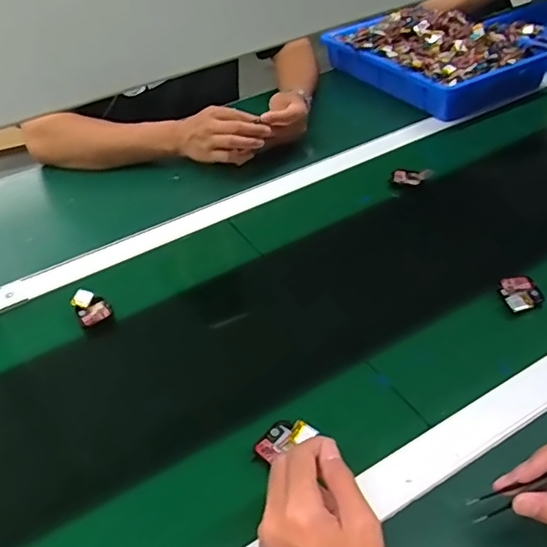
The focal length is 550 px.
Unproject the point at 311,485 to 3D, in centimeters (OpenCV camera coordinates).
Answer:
(2.5, 14.2, 37.1)

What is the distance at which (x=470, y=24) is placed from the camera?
1.012 meters

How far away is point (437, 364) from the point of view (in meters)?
0.539

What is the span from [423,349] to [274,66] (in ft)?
2.385

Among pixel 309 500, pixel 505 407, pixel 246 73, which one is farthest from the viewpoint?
pixel 246 73

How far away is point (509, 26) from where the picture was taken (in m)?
1.016

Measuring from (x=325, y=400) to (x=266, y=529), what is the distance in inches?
7.15

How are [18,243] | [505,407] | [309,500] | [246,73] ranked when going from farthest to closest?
[246,73] → [18,243] → [505,407] → [309,500]

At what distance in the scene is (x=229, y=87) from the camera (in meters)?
1.141

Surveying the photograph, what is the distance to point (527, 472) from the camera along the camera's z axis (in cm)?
37.8

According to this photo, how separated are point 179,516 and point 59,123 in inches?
25.97

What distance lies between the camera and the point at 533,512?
0.374 meters

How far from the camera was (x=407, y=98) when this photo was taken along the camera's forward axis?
94.6 centimetres

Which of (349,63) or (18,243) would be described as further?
(349,63)

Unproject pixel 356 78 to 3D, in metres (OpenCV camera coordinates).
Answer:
(0.157, -0.366, 1.038)

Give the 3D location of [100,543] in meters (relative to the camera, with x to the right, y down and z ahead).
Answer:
(-0.142, 0.222, 0.454)

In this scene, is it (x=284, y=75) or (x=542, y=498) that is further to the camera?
(x=284, y=75)

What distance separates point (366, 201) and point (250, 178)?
189mm

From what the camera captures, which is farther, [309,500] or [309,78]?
[309,78]

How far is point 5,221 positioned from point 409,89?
66.9cm

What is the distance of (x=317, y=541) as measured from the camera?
34.8cm

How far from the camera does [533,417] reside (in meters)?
0.494

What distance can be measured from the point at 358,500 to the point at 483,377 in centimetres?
22.9
